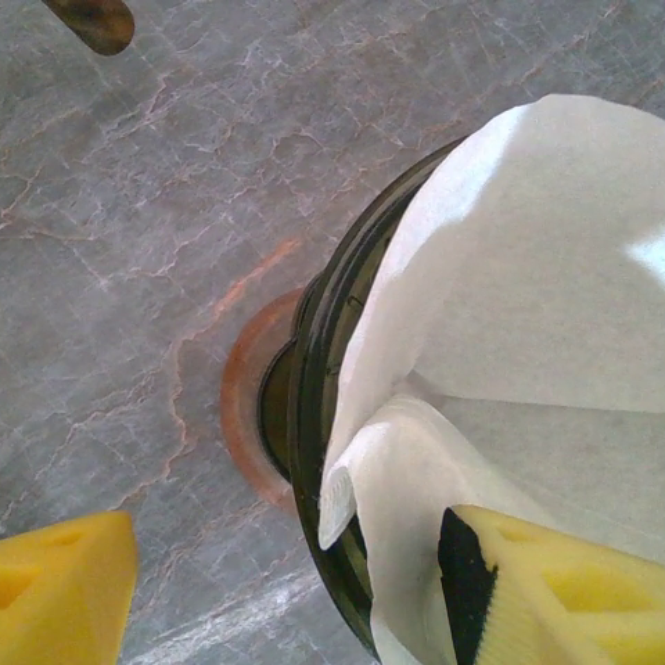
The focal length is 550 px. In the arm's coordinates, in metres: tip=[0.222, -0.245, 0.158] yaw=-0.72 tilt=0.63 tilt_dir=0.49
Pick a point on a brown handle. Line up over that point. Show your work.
Brown handle: pixel (103, 24)
Spot straight below the gripper: (207, 458)
Error right in the image ≈ -0.044 m
Error up in the image ≈ 0.164 m
Image right, in the arm's axes = (cos(yaw), sin(yaw)) = (cos(-0.72), sin(-0.72)) = (0.752, -0.659)
Image up, in the arm's axes = (-sin(yaw), cos(yaw)) = (0.659, 0.752)
Move = error right × image right + error up × image up = -0.044 × (0.752, -0.659) + 0.164 × (0.659, 0.752) = (0.075, 0.152) m
New position = tip + move = (0.222, -0.245) + (0.075, 0.152) = (0.297, -0.093) m
Length of the move = √(0.075² + 0.152²) = 0.169 m
Lined up before moving (within 0.02 m)? 0.169 ≥ 0.02, so no
